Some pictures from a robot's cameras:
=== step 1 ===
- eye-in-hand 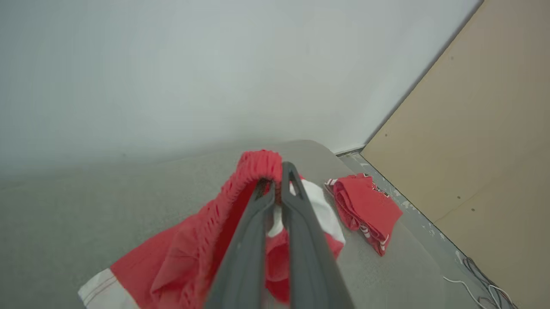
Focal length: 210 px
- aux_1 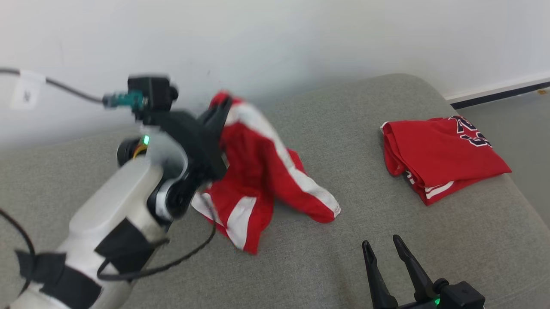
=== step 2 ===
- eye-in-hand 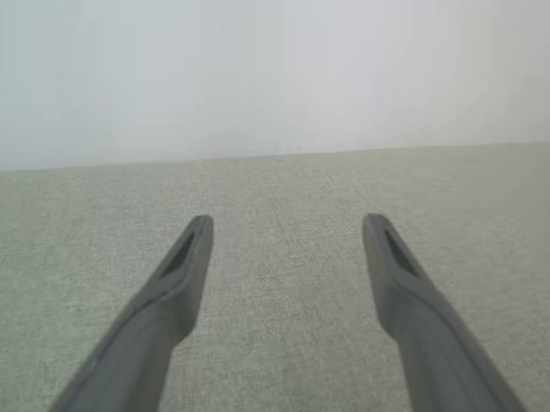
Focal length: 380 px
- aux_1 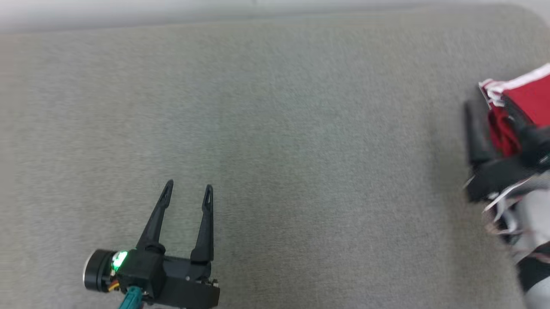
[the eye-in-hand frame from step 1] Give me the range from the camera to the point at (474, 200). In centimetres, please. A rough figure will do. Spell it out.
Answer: Eighty-eight centimetres.
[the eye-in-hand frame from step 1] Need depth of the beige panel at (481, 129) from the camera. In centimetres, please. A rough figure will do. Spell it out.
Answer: Eighty-two centimetres.
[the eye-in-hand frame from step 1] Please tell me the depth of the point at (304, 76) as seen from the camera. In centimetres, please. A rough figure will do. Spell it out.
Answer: Sixty-one centimetres.
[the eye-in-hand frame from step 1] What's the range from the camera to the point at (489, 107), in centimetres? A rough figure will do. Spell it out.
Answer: Seventy-nine centimetres.
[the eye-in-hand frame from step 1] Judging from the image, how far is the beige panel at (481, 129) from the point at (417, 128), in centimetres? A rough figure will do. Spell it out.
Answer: Twenty-three centimetres.
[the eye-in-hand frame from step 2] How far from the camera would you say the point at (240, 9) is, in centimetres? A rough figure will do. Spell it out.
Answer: Forty-six centimetres.
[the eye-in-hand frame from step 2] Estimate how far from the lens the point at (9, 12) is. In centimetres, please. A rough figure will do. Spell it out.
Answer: Forty centimetres.
